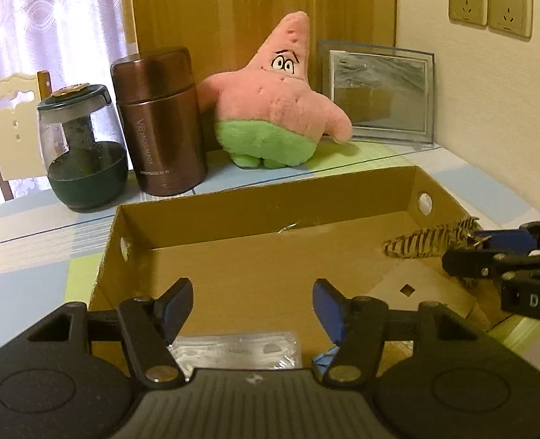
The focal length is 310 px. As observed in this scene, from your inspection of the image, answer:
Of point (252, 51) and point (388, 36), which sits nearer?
point (252, 51)

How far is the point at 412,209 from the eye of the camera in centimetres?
35.3

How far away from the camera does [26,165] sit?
2.829 feet

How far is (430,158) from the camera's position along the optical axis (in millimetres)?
483

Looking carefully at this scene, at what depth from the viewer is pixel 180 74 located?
1.154 feet

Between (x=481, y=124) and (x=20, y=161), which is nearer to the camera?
(x=481, y=124)

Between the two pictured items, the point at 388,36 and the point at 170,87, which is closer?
the point at 170,87

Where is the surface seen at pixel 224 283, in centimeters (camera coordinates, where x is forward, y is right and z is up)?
(28.7, -4.3, -6.0)

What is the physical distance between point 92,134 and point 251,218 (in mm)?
252

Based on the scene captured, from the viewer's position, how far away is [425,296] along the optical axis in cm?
25.4

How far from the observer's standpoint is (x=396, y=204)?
0.358 m

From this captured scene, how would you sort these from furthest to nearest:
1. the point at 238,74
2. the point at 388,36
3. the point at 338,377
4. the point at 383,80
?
the point at 388,36
the point at 383,80
the point at 238,74
the point at 338,377

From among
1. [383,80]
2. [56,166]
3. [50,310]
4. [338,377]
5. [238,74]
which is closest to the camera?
[338,377]

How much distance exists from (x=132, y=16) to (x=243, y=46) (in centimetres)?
18.2

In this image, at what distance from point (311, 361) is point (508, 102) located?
0.474m

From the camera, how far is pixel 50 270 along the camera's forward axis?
0.952 feet

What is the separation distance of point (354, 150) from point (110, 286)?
0.424 meters

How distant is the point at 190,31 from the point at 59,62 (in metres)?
0.978

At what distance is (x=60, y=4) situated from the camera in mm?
794

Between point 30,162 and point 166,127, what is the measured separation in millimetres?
873

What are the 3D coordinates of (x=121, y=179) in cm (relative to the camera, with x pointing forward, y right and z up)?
(40.4, -21.0, 5.6)

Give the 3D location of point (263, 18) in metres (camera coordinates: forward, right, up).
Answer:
(0.423, -0.006, 0.320)

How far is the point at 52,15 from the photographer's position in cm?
80.5
